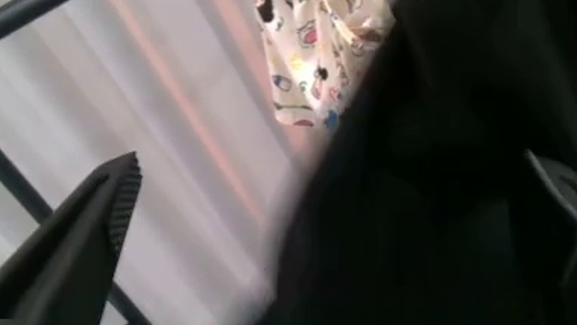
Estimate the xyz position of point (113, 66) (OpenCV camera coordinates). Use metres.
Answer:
(-0.377, -0.206, 1.059)

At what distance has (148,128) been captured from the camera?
113.5 cm

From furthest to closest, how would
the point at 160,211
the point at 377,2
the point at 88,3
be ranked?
the point at 160,211 > the point at 88,3 > the point at 377,2

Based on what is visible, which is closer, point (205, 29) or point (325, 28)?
point (325, 28)

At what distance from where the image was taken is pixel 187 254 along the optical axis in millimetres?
1283

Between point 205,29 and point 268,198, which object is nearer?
point 205,29

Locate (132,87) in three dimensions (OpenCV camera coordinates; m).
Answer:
(-0.345, -0.165, 1.090)

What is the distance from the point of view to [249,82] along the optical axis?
121.5 cm

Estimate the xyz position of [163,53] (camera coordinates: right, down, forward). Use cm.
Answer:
(-27.9, -24.1, 110.0)

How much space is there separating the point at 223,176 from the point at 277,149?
15.9 cm

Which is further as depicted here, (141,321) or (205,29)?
(205,29)

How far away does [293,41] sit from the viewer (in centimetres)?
70.4

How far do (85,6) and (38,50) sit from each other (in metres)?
0.13

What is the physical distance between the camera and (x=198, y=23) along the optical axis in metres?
1.12

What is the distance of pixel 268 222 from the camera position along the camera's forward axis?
4.458 feet

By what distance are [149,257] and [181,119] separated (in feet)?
1.19

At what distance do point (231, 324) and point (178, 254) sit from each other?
0.919 feet

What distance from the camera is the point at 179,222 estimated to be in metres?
1.25

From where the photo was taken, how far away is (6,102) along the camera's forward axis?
0.98 meters

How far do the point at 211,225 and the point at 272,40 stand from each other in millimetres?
653

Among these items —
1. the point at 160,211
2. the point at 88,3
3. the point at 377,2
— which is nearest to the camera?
the point at 377,2

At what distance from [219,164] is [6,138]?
0.47 m

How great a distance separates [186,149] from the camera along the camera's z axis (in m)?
1.19
